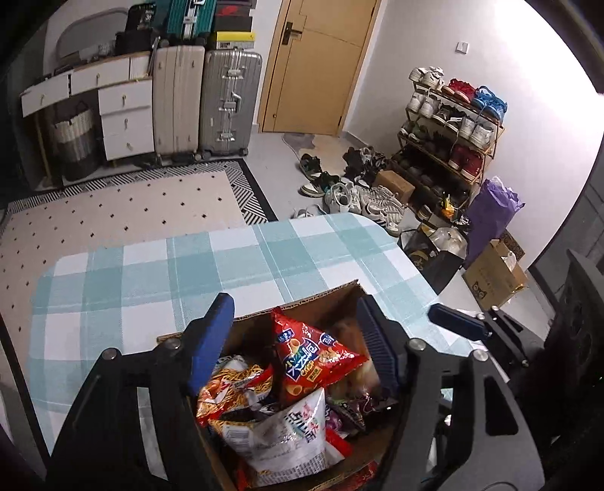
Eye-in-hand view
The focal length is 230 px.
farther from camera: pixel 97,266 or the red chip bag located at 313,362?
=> pixel 97,266
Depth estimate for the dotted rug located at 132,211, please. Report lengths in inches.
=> 46.2 inches
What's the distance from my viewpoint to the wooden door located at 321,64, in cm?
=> 196.7 centimeters
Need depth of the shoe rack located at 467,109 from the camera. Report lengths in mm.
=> 1131 millimeters
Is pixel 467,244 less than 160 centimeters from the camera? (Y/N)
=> Y
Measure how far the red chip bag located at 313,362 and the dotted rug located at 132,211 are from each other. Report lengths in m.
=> 1.452 meters
